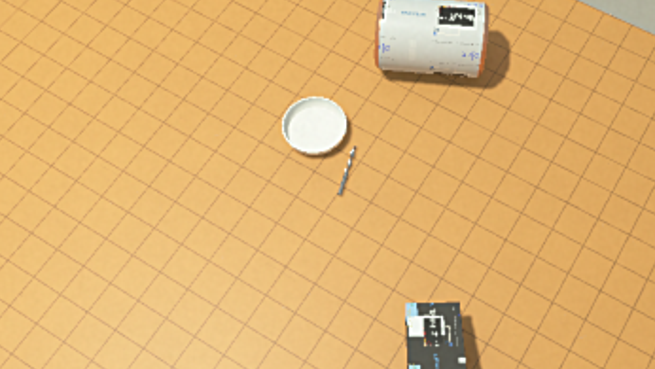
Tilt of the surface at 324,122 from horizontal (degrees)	1°
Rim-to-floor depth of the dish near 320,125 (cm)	1.1 centimetres
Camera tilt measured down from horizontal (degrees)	63°
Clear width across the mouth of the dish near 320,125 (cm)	6.2 centimetres
